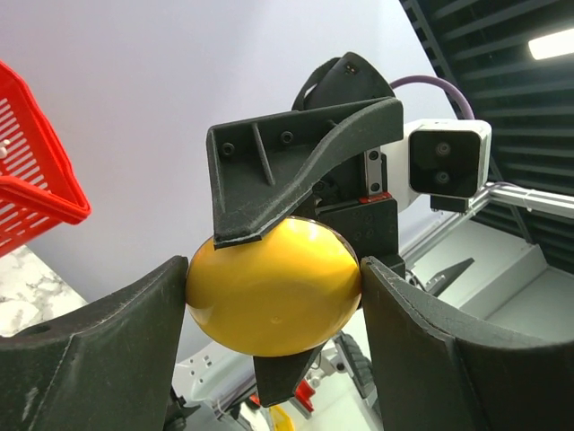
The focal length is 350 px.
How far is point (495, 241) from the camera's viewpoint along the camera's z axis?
3.255 m

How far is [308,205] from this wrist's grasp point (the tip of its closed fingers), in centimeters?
6.3

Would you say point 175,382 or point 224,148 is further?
point 175,382

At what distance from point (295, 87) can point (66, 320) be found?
0.783 metres

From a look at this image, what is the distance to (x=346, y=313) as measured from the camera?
0.136m

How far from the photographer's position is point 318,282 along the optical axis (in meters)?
0.125

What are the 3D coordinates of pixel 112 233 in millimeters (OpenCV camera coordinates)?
(-391, 31, 772)

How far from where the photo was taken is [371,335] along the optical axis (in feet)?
0.409

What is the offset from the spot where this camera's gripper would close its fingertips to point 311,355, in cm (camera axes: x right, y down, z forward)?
(1.7, 4.3, 1.2)

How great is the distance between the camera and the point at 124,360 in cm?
8.9

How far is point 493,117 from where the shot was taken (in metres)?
2.908

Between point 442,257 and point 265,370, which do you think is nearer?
point 265,370

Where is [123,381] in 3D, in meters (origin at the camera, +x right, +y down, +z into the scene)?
(-0.042, 0.041, 0.089)

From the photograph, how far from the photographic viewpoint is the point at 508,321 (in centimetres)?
288.7

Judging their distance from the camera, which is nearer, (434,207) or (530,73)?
(434,207)

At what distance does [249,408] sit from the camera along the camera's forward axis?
1.065 metres

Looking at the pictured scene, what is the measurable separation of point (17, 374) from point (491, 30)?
3.123 m

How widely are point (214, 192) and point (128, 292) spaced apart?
5.0cm

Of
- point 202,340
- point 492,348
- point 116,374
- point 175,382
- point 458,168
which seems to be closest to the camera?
point 492,348

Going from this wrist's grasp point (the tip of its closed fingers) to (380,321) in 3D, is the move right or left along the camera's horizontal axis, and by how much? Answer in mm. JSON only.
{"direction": "right", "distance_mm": 36}

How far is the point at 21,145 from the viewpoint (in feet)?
1.672

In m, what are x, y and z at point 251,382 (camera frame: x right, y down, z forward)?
(-0.097, 0.414, 0.894)

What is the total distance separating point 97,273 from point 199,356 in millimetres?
389

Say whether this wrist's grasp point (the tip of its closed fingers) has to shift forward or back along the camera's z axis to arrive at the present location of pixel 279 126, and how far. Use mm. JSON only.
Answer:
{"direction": "forward", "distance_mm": 26}

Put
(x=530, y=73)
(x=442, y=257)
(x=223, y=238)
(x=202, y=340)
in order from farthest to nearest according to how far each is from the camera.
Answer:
(x=442, y=257), (x=530, y=73), (x=202, y=340), (x=223, y=238)

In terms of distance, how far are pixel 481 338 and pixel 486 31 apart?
3103 mm

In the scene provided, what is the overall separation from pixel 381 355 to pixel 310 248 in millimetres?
42
